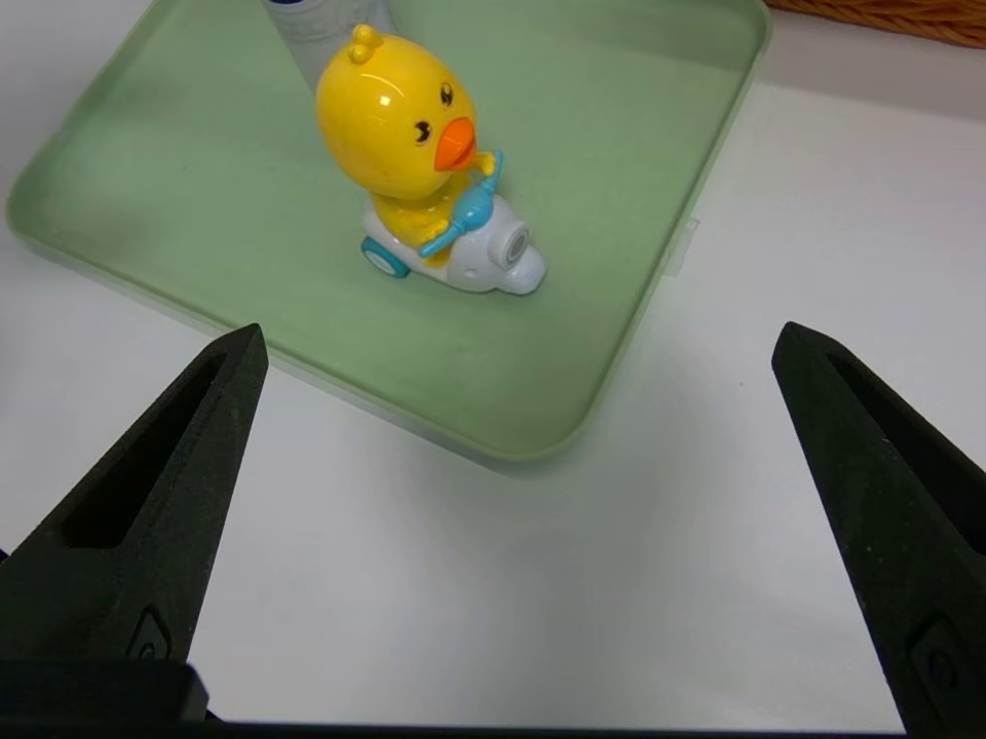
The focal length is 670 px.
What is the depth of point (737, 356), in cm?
27.5
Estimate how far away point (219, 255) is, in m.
0.359
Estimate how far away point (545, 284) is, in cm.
30.6
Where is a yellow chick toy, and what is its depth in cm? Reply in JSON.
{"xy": [397, 119], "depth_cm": 22.3}
